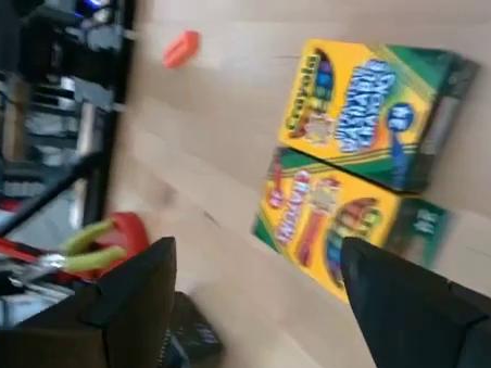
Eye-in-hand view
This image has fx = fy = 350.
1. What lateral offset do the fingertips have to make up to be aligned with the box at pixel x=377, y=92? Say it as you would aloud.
right by three inches
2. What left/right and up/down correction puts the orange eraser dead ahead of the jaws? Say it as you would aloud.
left by three inches and up by three inches
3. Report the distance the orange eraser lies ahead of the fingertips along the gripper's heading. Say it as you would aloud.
thirteen inches
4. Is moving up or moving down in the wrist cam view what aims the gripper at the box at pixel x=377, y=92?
up
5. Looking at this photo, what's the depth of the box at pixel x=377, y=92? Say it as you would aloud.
eight inches
